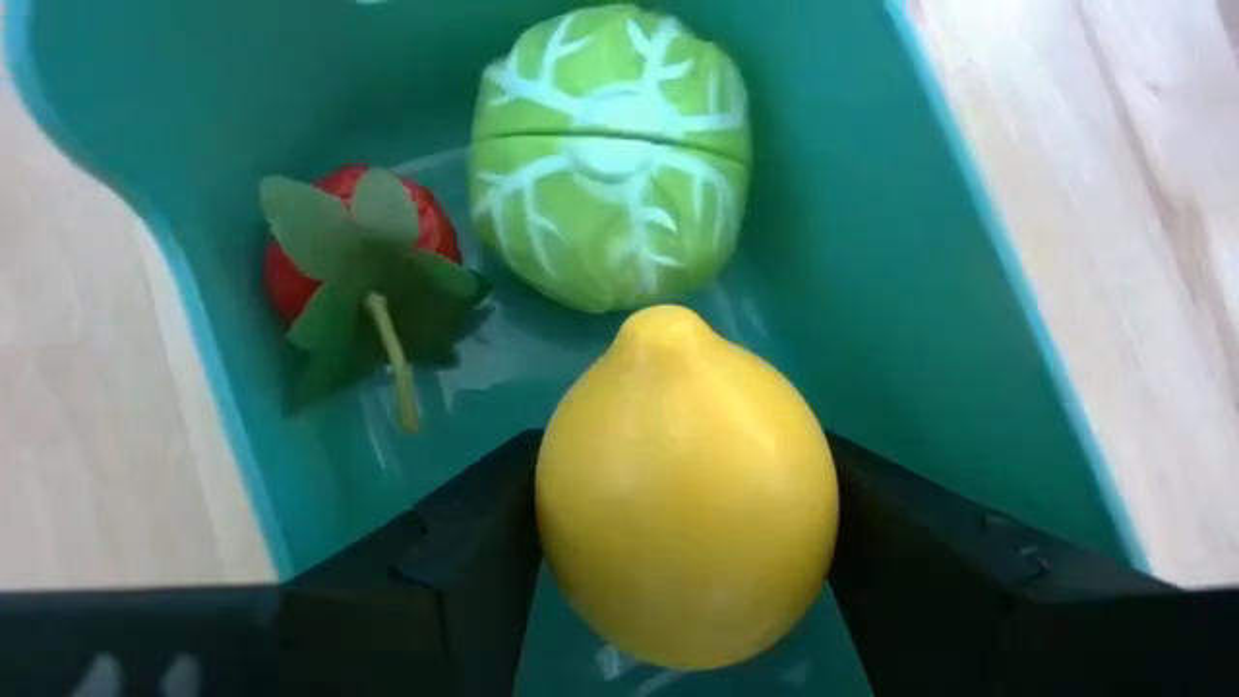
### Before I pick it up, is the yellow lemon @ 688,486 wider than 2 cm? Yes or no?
Yes

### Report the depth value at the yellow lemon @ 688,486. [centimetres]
8.1 cm

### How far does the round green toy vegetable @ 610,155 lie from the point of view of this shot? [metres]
0.093 m

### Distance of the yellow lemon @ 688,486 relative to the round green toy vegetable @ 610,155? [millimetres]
49 mm

